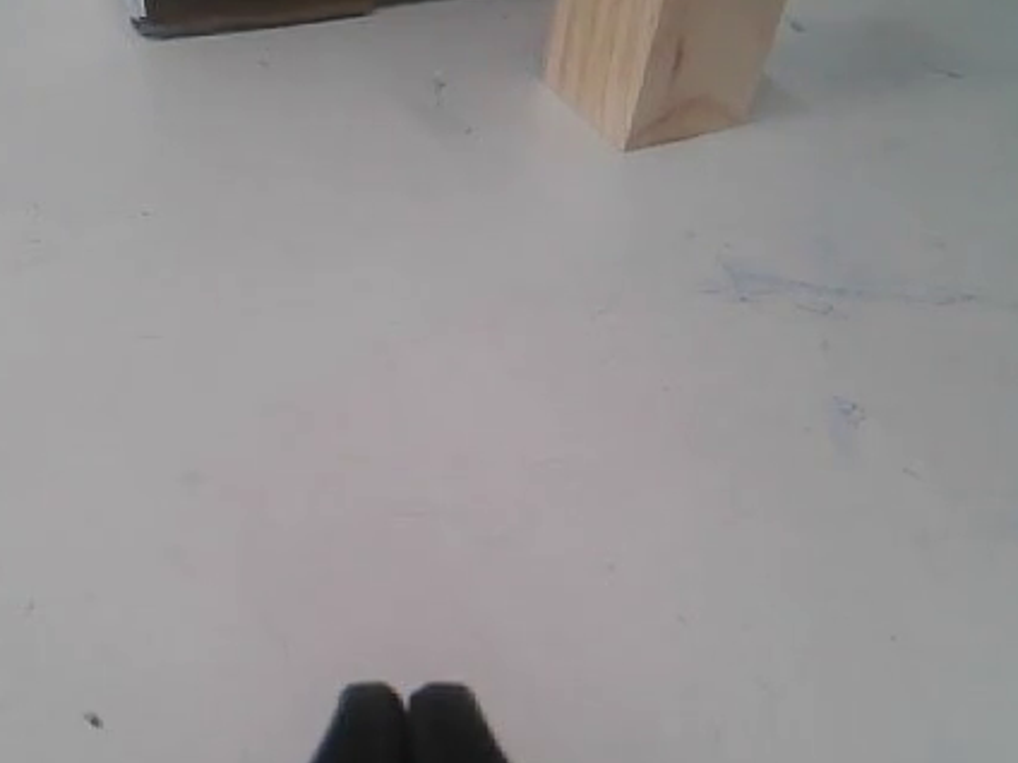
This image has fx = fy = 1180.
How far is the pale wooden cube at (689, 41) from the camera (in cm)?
43.9
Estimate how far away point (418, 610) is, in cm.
28.1
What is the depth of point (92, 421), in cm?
31.7
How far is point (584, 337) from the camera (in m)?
0.362
